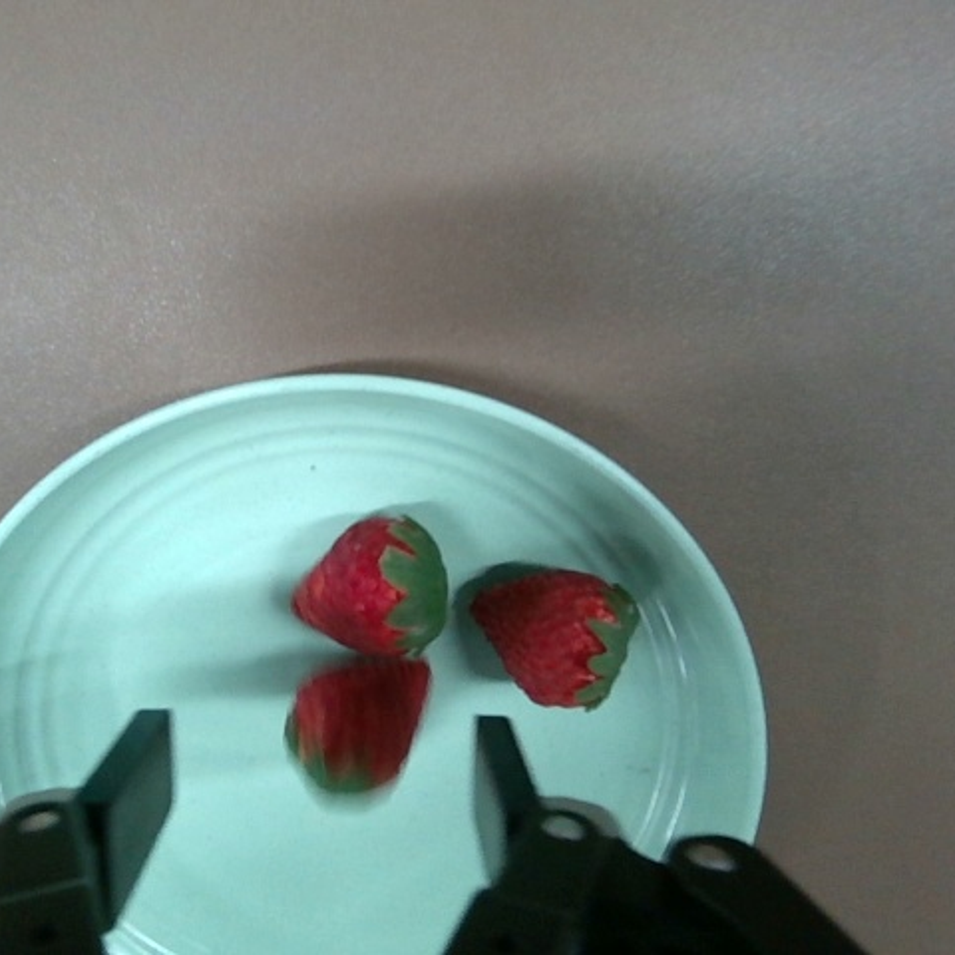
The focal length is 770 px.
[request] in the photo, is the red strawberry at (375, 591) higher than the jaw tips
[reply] yes
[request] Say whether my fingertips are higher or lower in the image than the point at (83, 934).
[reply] higher
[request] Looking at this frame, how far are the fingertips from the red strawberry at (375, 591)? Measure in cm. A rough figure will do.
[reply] 4
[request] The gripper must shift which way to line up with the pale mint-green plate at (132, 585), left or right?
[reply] left
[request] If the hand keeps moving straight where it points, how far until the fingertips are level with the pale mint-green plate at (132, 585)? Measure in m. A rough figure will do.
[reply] 0.03
